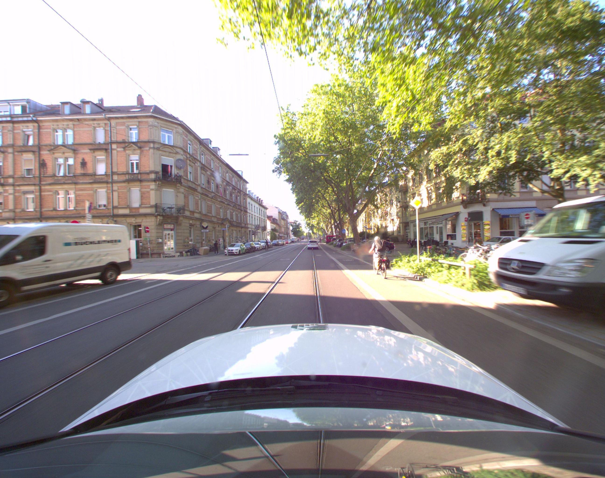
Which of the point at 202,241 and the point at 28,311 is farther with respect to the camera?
the point at 202,241

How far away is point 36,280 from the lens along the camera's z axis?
7030 millimetres

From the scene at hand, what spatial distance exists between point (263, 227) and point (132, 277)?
59968 mm

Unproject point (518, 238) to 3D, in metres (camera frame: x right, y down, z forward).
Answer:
(4.92, 0.02, 5.25)

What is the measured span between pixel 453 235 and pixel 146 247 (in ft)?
115

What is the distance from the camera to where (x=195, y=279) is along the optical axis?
9.62 m

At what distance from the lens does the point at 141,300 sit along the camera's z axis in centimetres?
632

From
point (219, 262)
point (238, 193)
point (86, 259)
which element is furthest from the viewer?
point (238, 193)

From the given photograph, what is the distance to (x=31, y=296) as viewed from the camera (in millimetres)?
7684

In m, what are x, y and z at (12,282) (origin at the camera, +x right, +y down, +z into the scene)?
(-8.59, 1.27, 6.60)

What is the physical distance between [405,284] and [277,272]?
556cm

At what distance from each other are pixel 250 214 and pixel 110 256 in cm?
4798

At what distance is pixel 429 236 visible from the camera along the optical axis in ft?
107

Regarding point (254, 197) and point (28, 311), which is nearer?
point (28, 311)

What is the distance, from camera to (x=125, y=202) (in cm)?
2431

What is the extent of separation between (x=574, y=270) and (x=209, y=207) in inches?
1407

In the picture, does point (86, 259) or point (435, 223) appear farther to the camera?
point (435, 223)

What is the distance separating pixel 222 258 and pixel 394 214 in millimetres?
35980

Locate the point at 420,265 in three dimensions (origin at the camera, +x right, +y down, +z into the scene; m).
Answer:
(4.61, 1.11, 9.21)

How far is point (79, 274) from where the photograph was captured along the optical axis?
26.9 feet

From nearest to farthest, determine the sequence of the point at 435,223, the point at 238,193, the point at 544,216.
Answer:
the point at 544,216, the point at 435,223, the point at 238,193

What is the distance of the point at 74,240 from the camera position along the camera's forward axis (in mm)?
8162

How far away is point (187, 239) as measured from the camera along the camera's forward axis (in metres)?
27.0
